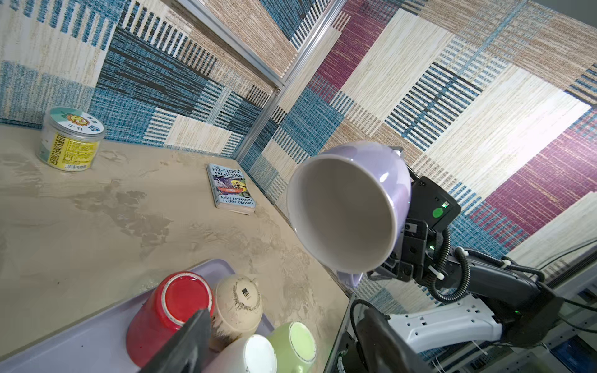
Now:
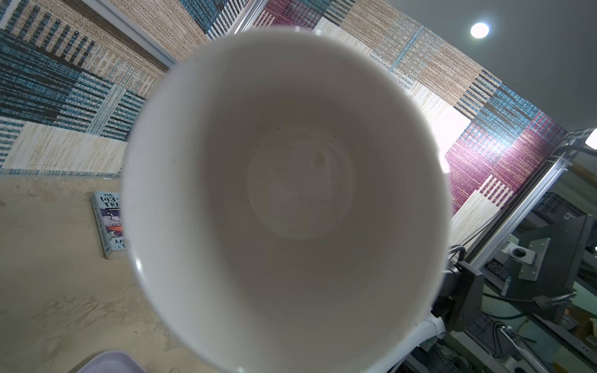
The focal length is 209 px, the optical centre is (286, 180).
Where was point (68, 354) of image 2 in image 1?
[200, 253]
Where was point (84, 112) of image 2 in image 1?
[206, 107]
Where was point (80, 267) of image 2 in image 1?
[203, 208]
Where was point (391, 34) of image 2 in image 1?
[480, 15]
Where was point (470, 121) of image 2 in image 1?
[590, 107]
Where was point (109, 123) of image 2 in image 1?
[219, 116]
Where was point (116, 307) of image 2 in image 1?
[222, 237]
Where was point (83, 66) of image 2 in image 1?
[209, 76]
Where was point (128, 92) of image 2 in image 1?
[232, 92]
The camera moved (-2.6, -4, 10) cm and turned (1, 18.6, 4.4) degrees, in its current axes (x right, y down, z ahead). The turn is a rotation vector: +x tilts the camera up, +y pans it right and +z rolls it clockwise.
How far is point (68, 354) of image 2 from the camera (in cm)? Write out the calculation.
In image 1: (200, 253)
Lens distortion: small, but non-square pixels can throw off triangulation
Estimated depth ≈ 28.1 cm
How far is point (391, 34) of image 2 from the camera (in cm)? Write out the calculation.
In image 1: (480, 15)
Lens distortion: small, but non-square pixels can throw off triangulation
Estimated depth ≈ 66.3 cm
